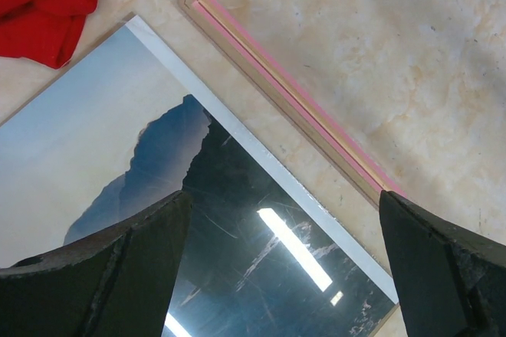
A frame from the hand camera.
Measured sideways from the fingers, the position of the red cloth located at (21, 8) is 22cm to the left.
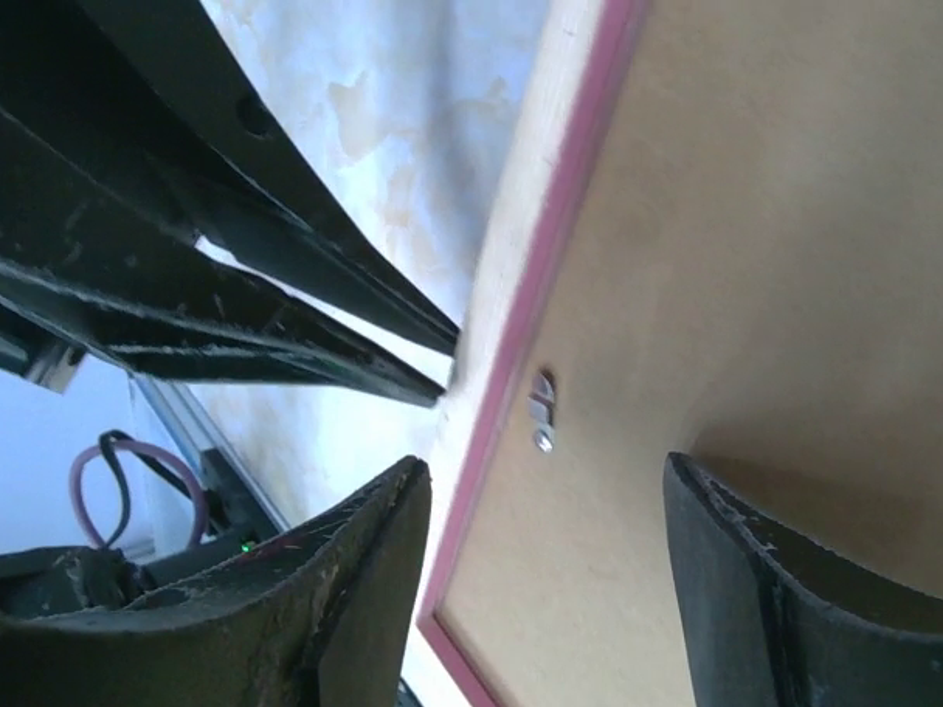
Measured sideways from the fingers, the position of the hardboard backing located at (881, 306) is 6cm to the right.
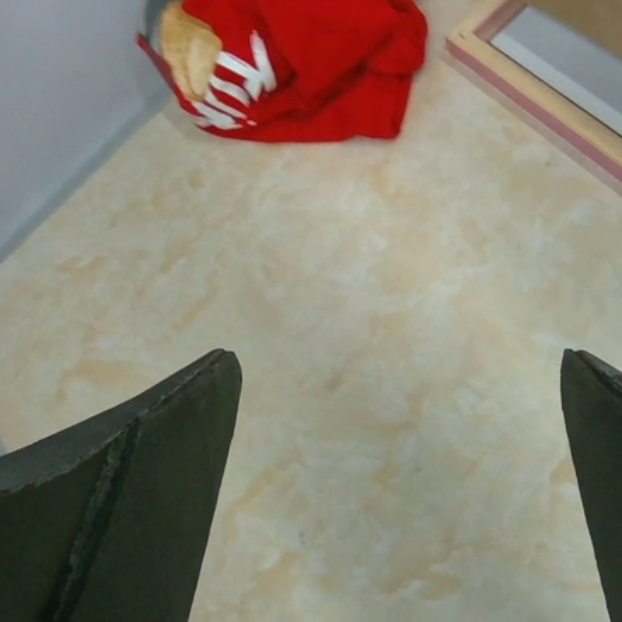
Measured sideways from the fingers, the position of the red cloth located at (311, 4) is 6cm to the left.
